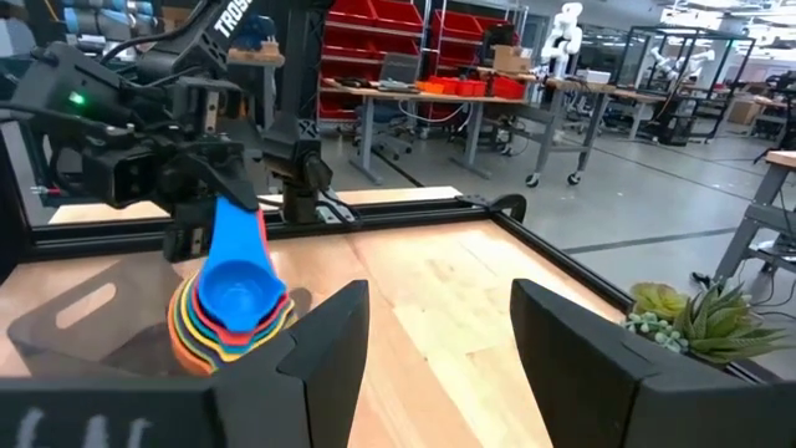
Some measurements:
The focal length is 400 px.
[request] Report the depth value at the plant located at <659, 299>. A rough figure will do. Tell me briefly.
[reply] 427 millimetres.
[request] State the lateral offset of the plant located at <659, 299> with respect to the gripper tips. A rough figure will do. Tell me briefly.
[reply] Maybe 268 millimetres right.
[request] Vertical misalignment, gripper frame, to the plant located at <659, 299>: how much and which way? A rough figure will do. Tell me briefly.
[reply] Just 168 millimetres down.
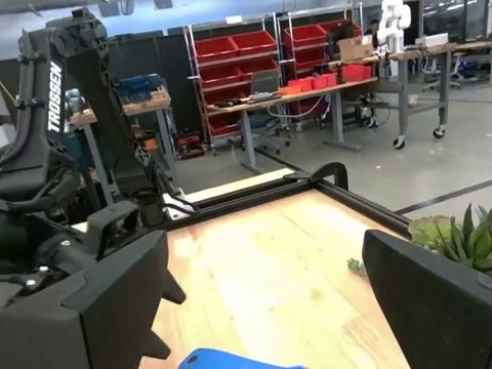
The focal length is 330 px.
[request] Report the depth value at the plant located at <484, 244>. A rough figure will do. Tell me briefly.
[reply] 307 millimetres.
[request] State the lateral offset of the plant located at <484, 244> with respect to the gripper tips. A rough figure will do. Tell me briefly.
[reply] Maybe 225 millimetres right.
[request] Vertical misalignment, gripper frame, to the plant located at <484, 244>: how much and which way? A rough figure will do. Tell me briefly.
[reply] Just 103 millimetres down.
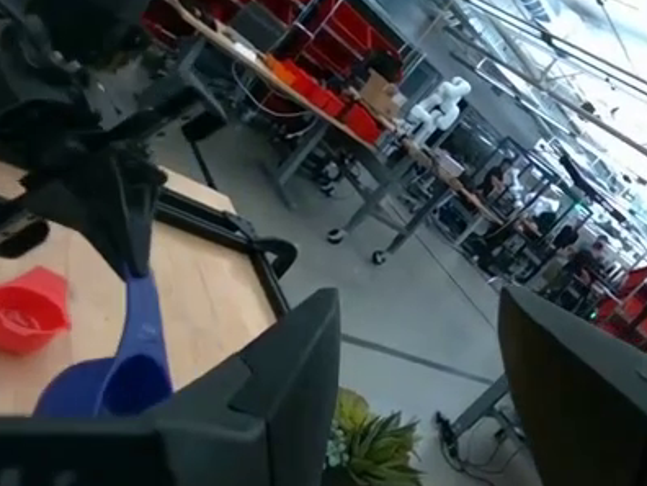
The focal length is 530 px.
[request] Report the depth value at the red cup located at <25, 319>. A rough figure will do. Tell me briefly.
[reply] 431 millimetres.
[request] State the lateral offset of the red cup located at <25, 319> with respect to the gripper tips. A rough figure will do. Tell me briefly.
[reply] Maybe 292 millimetres left.
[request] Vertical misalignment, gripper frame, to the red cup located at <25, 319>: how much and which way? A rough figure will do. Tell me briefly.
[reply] Just 175 millimetres down.
